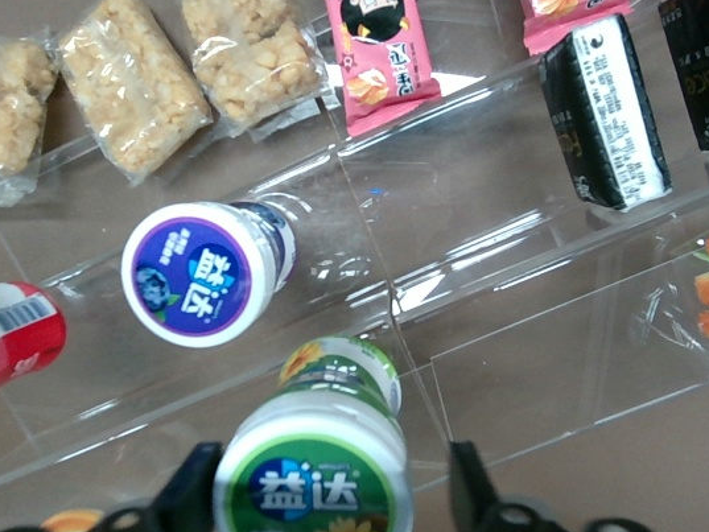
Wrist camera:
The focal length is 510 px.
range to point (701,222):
200 mm.
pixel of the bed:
Bed not found.
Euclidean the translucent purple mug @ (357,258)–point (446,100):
Translucent purple mug not visible.
